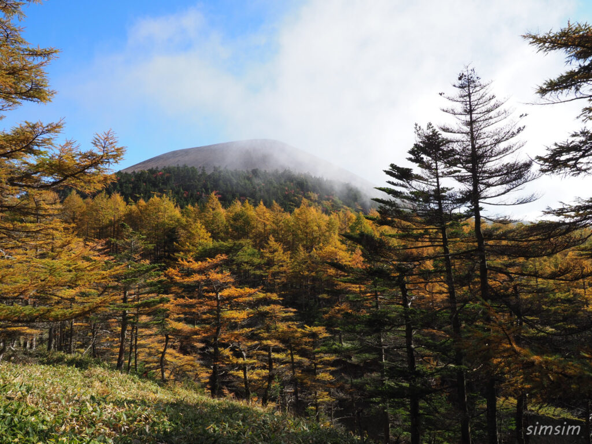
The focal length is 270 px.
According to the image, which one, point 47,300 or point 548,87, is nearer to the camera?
point 548,87

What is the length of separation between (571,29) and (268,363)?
2214 cm

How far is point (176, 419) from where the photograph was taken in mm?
6367

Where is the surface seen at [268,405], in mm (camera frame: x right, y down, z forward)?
(-1574, 10519, 15750)

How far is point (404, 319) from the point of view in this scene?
10492 mm

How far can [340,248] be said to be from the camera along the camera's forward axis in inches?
1157

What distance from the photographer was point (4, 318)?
5441mm

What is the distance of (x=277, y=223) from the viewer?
1726 inches

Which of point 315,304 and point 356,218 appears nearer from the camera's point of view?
point 315,304

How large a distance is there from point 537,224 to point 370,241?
13.6 ft

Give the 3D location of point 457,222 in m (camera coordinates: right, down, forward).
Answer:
(5.93, 0.03, 10.12)

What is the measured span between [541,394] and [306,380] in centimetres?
1761

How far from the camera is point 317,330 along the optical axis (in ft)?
63.2

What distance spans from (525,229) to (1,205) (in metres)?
12.7

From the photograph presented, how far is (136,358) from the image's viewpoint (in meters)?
23.1

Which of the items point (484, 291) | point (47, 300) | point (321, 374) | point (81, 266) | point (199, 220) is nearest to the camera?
point (81, 266)

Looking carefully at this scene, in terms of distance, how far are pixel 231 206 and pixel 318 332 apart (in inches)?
1453

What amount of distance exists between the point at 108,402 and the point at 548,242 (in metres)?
11.2

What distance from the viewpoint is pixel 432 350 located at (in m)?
10.2

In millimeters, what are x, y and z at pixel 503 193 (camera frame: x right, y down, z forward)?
(6392, -865, 8477)

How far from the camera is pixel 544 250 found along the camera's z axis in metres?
7.32

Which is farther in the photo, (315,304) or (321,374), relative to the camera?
(315,304)

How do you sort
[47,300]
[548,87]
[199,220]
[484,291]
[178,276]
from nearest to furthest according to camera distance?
[548,87], [484,291], [47,300], [178,276], [199,220]
